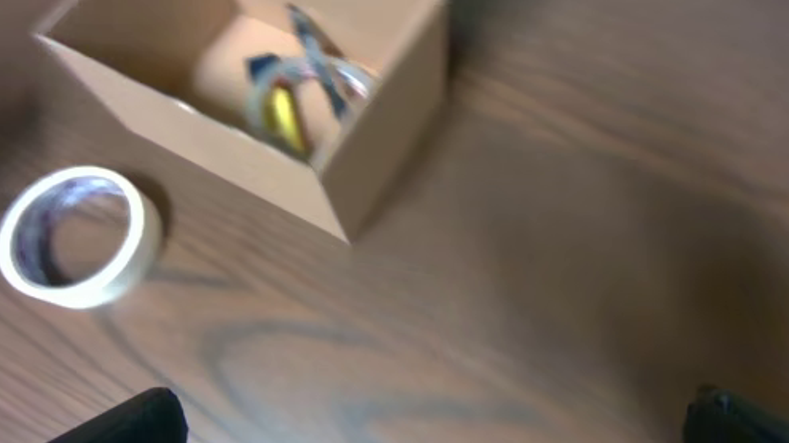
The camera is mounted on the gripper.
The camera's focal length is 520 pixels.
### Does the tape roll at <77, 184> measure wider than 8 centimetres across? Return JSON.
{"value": true}

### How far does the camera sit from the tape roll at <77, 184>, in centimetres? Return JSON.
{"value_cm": 35.1}

